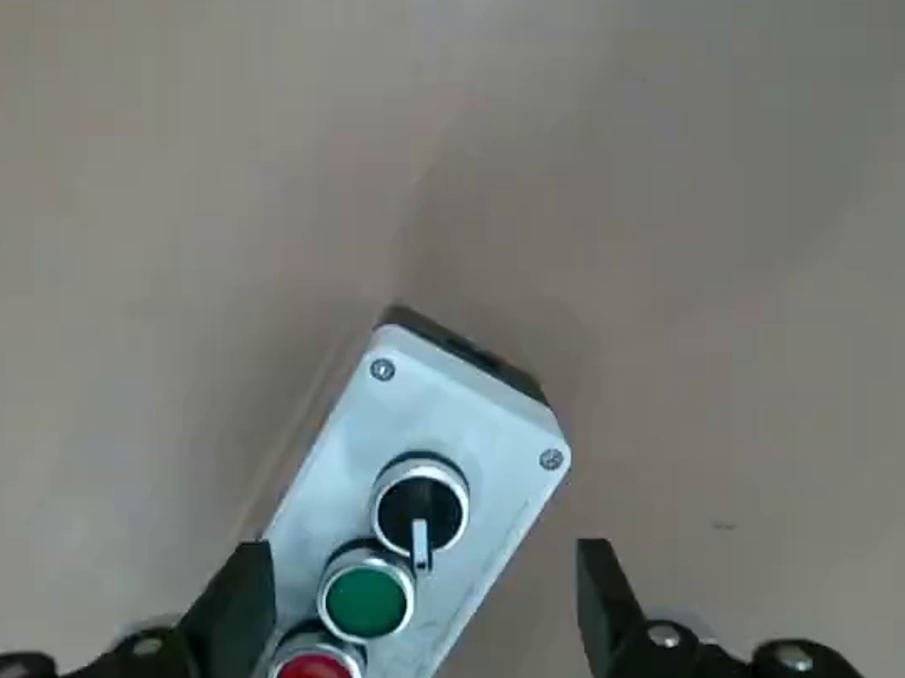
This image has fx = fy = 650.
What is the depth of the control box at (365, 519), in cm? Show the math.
Physical span: about 7.0 cm
Opposite edges: (294, 480), (490, 587)
Apparent span = sqrt((490 - 294)^2 + (587 - 480)^2) = 223 px
Distance = focal length * physical span / apparent span = 650 * 7.0 / 223 = 20.4 cm
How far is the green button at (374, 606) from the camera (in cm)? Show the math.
Physical span: about 2.3 cm
Opposite edges: (330, 589), (403, 618)
Apparent span = sqrt((403 - 330)^2 + (618 - 589)^2) = 79 px
Distance = focal length * physical span / apparent span = 650 * 2.3 / 79 = 18.9 cm
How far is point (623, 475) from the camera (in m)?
0.272
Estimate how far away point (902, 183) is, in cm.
24.9
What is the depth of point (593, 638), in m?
0.121
